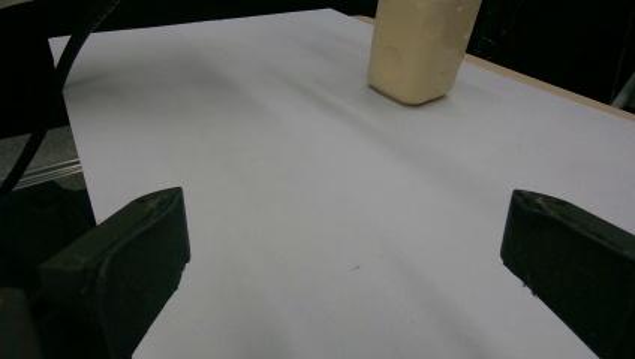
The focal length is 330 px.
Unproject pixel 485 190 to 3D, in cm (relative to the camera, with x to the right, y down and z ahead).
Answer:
(13.2, 0.9, 25.3)

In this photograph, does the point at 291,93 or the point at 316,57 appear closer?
the point at 291,93

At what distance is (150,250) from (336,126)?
26.3cm

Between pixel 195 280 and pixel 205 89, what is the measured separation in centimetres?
25.2

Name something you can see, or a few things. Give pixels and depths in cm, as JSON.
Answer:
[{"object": "cup", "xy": [420, 50], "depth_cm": 31.5}]

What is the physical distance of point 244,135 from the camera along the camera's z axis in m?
0.298

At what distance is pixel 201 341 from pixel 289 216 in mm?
93

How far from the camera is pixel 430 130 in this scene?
1.048 feet

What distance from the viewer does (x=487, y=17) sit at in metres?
1.817

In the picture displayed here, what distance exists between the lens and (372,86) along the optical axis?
39.3 cm

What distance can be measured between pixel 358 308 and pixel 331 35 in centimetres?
48.3

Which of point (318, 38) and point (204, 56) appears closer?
point (204, 56)

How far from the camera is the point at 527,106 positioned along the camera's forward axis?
0.369m

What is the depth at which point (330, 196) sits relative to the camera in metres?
0.240

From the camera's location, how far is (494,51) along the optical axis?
1826mm

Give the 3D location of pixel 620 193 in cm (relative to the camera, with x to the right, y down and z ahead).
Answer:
(24.2, 1.2, 25.8)

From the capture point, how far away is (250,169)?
10.25 inches

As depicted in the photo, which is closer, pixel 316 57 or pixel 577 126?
pixel 577 126
